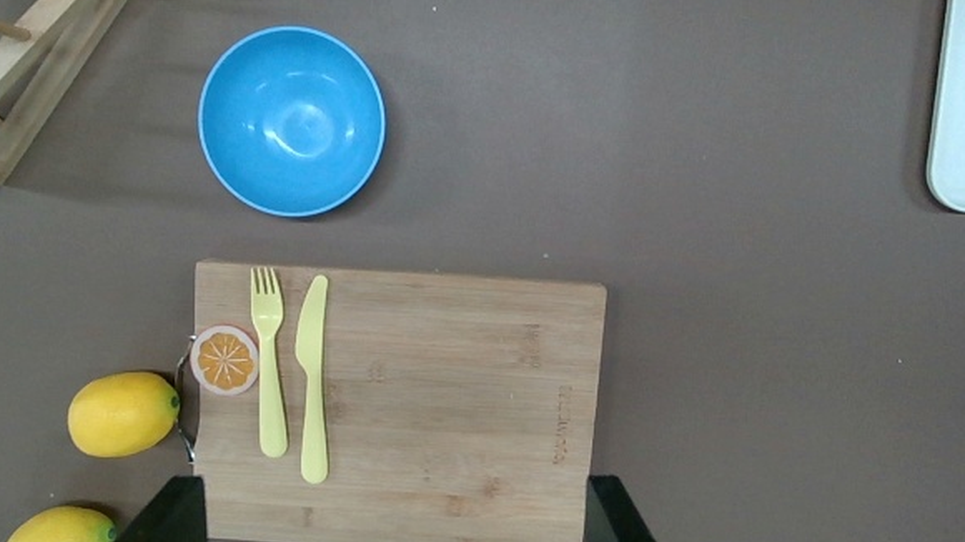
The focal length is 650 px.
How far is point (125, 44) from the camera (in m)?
0.513
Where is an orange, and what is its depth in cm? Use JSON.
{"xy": [223, 356], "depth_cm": 52.3}
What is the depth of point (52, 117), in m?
0.521
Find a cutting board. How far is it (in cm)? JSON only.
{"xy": [463, 376], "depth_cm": 52.5}
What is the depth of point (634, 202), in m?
0.521
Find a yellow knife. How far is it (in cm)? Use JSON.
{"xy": [311, 315], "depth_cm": 51.9}
